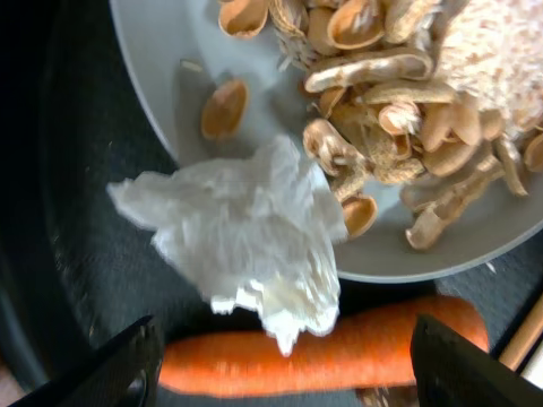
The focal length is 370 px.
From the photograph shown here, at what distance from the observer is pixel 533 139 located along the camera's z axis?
141 millimetres

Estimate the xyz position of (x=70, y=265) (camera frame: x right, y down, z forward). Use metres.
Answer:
(-0.068, 0.021, 0.127)

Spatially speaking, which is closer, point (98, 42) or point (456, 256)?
point (98, 42)

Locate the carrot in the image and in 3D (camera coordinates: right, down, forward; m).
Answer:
(317,356), at (0.017, 0.056, 0.134)

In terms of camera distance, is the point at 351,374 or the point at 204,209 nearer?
the point at 204,209

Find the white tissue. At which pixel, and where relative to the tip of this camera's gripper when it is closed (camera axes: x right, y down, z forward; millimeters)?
(238,242), offset (-12, -24, -1)

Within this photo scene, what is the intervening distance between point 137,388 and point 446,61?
12.5cm

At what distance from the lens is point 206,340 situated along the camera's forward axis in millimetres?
138

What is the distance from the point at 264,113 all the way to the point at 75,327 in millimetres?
100

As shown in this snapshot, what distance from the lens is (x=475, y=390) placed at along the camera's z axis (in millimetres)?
63

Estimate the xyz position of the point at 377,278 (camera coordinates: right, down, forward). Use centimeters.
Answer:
(3.8, 2.7, 13.0)

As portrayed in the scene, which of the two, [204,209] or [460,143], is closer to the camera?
[204,209]

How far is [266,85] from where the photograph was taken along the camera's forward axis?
0.122 m

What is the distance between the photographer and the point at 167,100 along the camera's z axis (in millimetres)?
109

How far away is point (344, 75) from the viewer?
111 millimetres

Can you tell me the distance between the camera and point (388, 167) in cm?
12.5

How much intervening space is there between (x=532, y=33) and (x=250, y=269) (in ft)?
0.410

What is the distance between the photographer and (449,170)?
0.413ft

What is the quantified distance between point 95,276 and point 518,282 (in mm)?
182
